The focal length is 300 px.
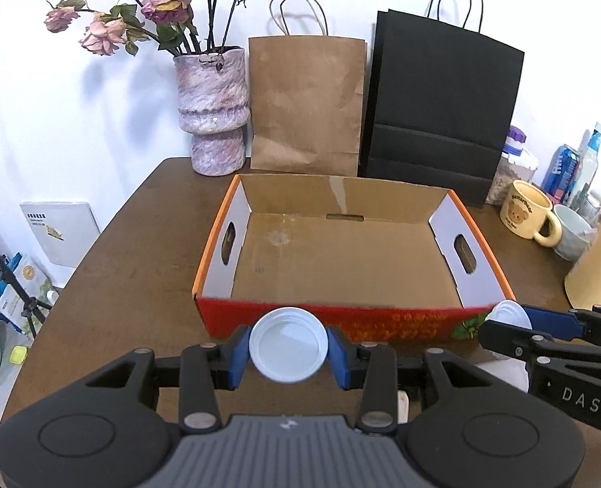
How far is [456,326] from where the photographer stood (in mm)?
277

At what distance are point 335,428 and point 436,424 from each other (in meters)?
0.023

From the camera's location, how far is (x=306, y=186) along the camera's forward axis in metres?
0.436

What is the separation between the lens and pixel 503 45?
32.8 centimetres

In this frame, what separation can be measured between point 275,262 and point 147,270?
0.575 feet

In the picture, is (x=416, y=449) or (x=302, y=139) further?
(x=302, y=139)

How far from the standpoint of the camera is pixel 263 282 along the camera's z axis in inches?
14.32

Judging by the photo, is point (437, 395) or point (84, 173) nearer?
point (437, 395)

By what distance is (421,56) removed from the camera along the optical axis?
1.252ft

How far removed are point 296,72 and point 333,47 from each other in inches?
3.14

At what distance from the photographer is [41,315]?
62.8 cm

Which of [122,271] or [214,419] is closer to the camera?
[214,419]

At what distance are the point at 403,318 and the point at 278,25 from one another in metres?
0.529

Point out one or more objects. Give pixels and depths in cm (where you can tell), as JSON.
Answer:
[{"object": "pale cup", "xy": [573, 237]}, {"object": "brown paper bag", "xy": [306, 105], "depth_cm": 50.1}, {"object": "open cardboard box", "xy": [344, 251], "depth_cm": 41.3}, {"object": "black paper bag", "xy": [439, 109], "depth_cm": 43.0}, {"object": "yellow bear mug", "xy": [527, 216], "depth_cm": 44.1}, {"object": "pink vase", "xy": [212, 109], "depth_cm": 45.8}]

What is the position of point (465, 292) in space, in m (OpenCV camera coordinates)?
(0.213, 0.060, 0.347)

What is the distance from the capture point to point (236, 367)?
0.099 m

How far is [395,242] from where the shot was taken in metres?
0.431

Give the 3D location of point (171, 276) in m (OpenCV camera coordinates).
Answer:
(-0.166, 0.041, 0.364)
